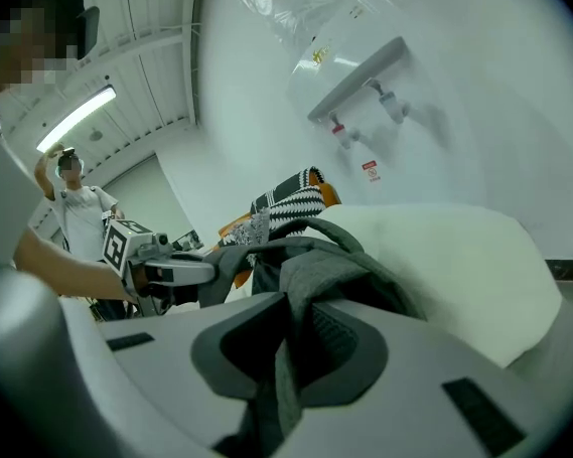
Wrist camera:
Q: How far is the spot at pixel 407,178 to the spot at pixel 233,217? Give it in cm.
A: 297.1
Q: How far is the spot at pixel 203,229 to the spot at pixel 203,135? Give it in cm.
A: 197.3
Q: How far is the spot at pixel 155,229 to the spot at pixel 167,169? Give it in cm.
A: 122.2
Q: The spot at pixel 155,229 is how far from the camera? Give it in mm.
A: 2565
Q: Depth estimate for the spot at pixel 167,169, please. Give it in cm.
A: 246.4
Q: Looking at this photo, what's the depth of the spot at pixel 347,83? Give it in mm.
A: 185
